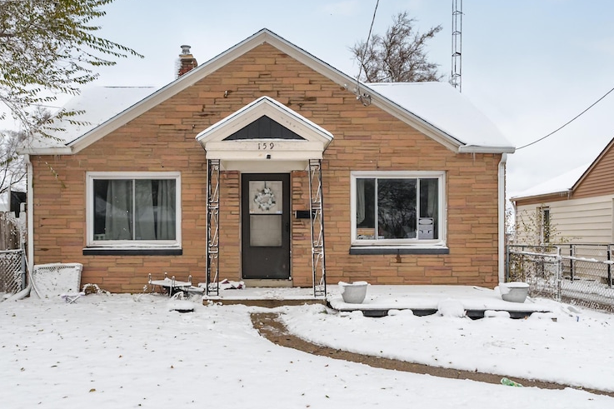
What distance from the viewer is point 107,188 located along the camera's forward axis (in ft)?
32.9

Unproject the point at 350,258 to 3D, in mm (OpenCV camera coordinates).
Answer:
(827, 1049, 10326)

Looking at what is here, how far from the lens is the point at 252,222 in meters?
10.3

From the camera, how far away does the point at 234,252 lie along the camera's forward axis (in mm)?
10145

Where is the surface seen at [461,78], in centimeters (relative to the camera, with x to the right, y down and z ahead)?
(515, -424, 1807)

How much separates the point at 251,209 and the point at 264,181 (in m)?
0.62

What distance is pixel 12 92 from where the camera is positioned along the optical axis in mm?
9116

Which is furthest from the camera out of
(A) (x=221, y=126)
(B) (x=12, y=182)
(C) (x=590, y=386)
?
(B) (x=12, y=182)

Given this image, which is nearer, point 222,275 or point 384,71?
point 222,275

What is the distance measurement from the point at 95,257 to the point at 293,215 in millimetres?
3914

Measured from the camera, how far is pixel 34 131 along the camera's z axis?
9.49 m

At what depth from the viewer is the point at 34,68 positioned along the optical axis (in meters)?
9.27

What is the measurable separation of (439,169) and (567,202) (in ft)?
34.1

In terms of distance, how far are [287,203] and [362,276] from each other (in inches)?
79.7

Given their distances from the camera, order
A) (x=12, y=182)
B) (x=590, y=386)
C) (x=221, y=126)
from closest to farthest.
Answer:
(x=590, y=386) → (x=221, y=126) → (x=12, y=182)

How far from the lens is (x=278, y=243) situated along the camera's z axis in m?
10.4

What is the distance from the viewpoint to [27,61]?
9.19 metres

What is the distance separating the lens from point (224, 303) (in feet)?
29.5

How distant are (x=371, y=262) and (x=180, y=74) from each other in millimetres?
6382

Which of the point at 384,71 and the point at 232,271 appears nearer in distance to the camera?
the point at 232,271

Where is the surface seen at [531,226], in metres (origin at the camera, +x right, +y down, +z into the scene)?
(8.44, 0.81, 20.68)

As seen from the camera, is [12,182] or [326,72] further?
[12,182]

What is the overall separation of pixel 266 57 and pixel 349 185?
3029 millimetres
